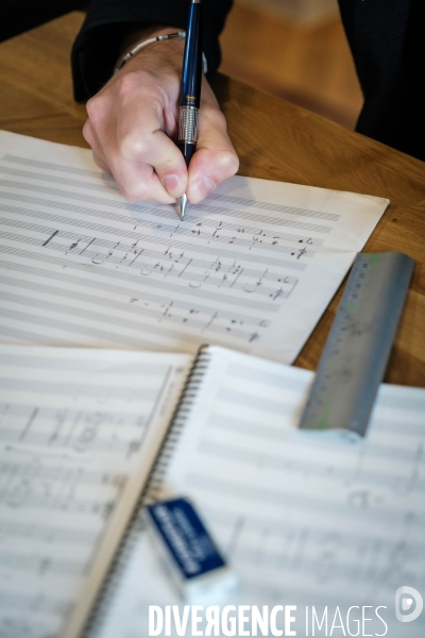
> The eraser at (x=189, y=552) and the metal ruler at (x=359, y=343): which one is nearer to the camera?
the eraser
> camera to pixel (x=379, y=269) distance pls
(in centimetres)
approx. 59.7 centimetres
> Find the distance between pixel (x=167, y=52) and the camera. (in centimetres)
approx. 71.5 centimetres
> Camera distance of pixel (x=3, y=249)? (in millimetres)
approx. 645 millimetres
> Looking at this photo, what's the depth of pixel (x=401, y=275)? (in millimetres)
approx. 592 millimetres
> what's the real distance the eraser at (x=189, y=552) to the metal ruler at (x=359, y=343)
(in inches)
approx. 6.6 inches
